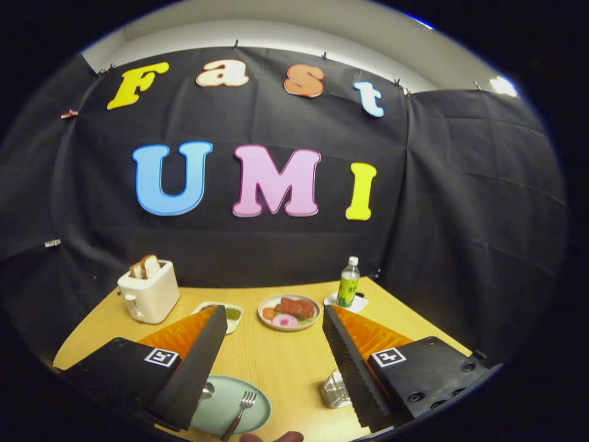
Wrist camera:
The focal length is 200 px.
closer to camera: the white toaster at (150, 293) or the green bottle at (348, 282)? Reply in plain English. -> When the white toaster at (150, 293) and the green bottle at (348, 282) are compared by distance to the camera, the closer is the white toaster.
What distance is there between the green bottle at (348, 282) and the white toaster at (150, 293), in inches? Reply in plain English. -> The green bottle at (348, 282) and the white toaster at (150, 293) sit about 24.0 inches from each other.
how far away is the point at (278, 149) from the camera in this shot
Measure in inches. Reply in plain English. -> Along the camera's viewing axis, the point at (278, 149) is 29.3 inches out.
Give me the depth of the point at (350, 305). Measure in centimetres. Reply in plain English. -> The camera is separated from the point at (350, 305) by 62.8 centimetres.
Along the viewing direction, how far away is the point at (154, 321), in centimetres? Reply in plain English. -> The point at (154, 321) is at a depth of 42.7 centimetres.
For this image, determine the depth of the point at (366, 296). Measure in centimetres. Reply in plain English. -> In this image, the depth of the point at (366, 296) is roughly 71.4 centimetres.
